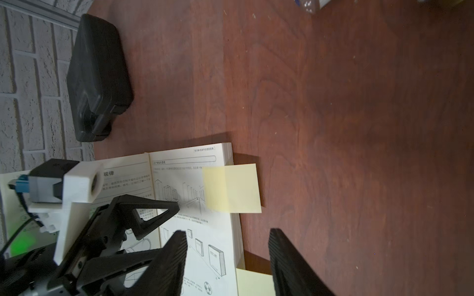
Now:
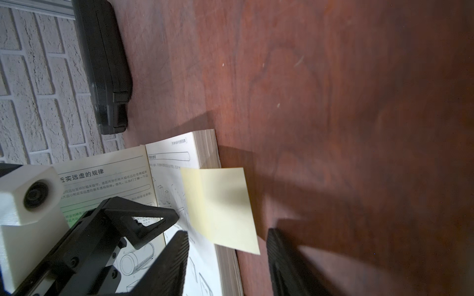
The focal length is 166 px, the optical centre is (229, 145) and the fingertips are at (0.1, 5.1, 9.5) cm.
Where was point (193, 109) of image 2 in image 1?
[212, 129]
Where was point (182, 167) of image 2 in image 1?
[205, 166]
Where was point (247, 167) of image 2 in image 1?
[256, 164]
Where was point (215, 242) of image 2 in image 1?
[231, 211]
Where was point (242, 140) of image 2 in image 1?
[252, 149]
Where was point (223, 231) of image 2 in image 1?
[237, 204]
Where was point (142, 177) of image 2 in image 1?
[146, 180]
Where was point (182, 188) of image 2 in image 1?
[200, 182]
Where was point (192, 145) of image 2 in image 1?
[220, 151]
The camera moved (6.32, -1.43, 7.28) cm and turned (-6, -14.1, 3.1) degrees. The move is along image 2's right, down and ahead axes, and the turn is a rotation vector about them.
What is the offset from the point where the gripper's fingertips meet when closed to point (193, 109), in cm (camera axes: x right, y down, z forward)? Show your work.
Same point in image 1: (212, 129)
Lens distortion: small
Without the rotation = (212, 129) rotated by (6, 14.1, -3.1) degrees = (252, 111)
Disparity in x = 252 − 193 = 59 px
Pixels from centre = 252 − 229 = 23 px
Depth = (focal length × move right − pixels from centre × move ahead) ÷ disparity = (166 × 6.32 − 23 × 7.28) ÷ 59 = (1049.12 − 167.44) ÷ 59 = 881.68 ÷ 59 = 14.9 cm
Right of the camera ≈ -3.3 cm
Down from the camera ≈ -3.0 cm
Offset = (right, down, depth) − fingertips = (-3.3, -3.0, 14.9) − (0.1, 5.1, 9.5) = (-3.4, -8.1, 5.4) cm
If I closed now, would that point be between the fingertips? no
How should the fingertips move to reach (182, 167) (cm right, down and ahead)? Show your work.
Same point in image 1: (205, 166)
Lens distortion: small
Without the rotation = (205, 166) rotated by (6, 14.1, -3.1) degrees = (247, 149)
Disparity in x = 247 − 182 = 65 px
Pixels from centre = 247 − 229 = 18 px
Depth = (focal length × move right − pixels from centre × move ahead) ÷ disparity = (166 × 6.32 − 18 × 7.28) ÷ 65 = (1049.12 − 131.04) ÷ 65 = 918.08 ÷ 65 = 14.1 cm
Right of the camera = (x − centre x) × depth ÷ focal length = (182 − 229) × 14.1 ÷ 166 = -4.0 cm
Down from the camera = (y − centre y) × depth ÷ focal length = (167 − 145) × 14.1 ÷ 166 = 1.9 cm
Offset = (right, down, depth) − fingertips = (-4.0, 1.9, 14.1) − (0.1, 5.1, 9.5) = (-4.1, -3.2, 4.6) cm
If I closed now, would that point be between the fingertips? no
